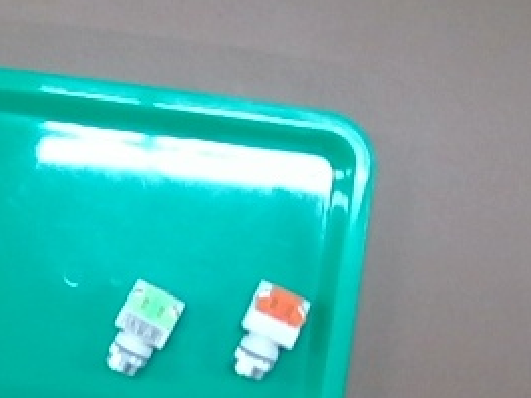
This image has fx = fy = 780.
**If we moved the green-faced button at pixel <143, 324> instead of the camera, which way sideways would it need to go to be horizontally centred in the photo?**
right

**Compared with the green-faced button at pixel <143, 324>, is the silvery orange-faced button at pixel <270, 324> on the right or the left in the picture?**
right

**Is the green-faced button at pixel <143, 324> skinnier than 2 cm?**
nope

